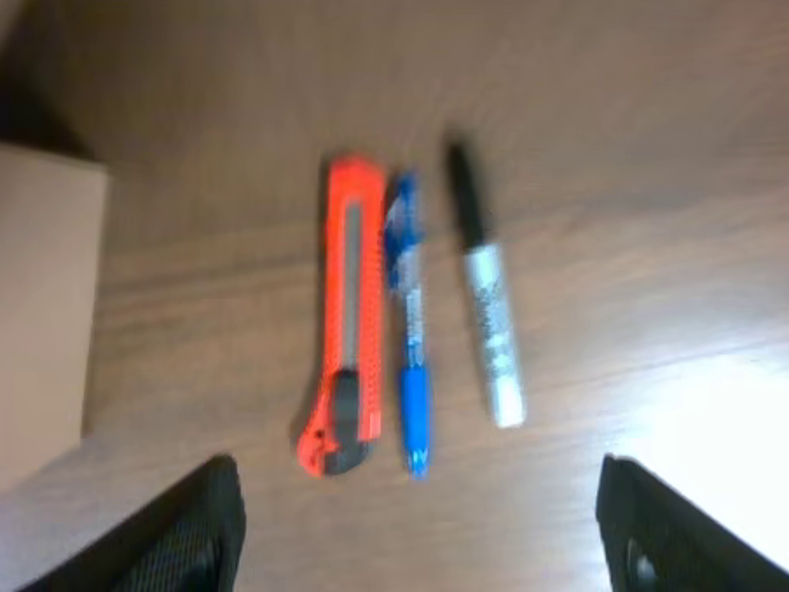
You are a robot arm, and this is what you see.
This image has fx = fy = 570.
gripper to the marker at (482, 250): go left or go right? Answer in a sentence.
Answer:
From the hand's current position, the marker at (482, 250) is to the right.
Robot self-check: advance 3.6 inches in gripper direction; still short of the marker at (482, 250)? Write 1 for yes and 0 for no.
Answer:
1
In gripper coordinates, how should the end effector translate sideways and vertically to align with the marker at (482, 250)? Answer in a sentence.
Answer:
In the gripper frame, pointing the fingers straight at the marker at (482, 250) calls for a shift of 1.0 inches right and 1.0 inches down.
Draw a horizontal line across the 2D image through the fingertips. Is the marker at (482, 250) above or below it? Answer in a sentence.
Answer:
In the 2D image, the marker at (482, 250) is above the fingertips.
